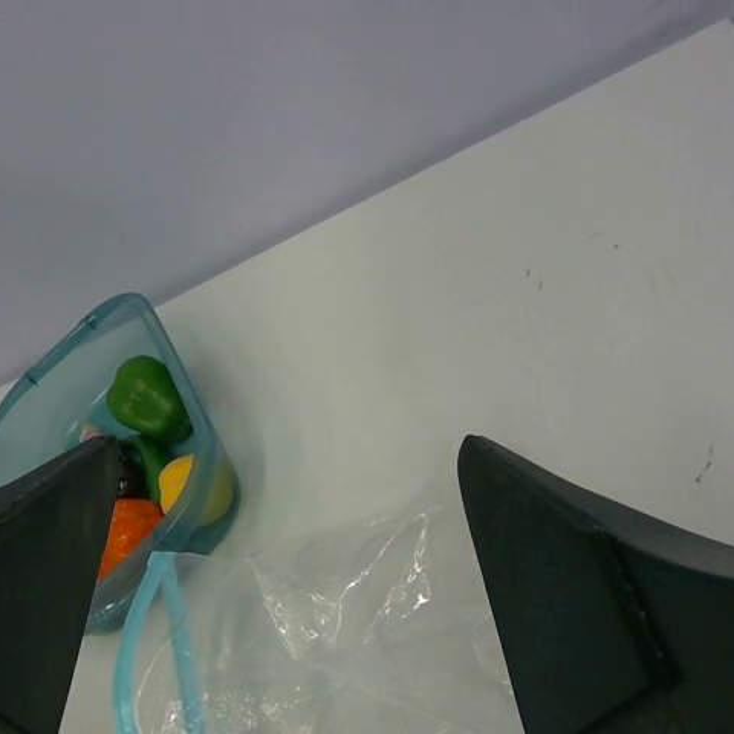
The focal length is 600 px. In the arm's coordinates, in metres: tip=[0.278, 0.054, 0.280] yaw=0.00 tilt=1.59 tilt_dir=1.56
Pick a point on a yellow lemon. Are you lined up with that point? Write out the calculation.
Yellow lemon: at (220, 497)
Spot straight below the gripper: (561, 685)
Offset right in the picture ≈ -0.218 m
Offset up in the picture ≈ 0.164 m
Picture right, in the arm's axes = (cos(yaw), sin(yaw)) = (cos(0.00), sin(0.00)) = (1.000, 0.000)
Picture up, in the arm's axes = (-sin(yaw), cos(yaw)) = (0.000, 1.000)
Move = offset right * picture right + offset up * picture up = -0.218 * (1.000, 0.000) + 0.164 * (0.000, 1.000) = (-0.218, 0.164) m
Goal = tip + move = (0.278, 0.054) + (-0.218, 0.164) = (0.060, 0.218) m
Length of the move = sqrt((-0.218)^2 + 0.164^2) = 0.273 m
Lined up (within 0.02 m)? 0.273 >= 0.02, so no
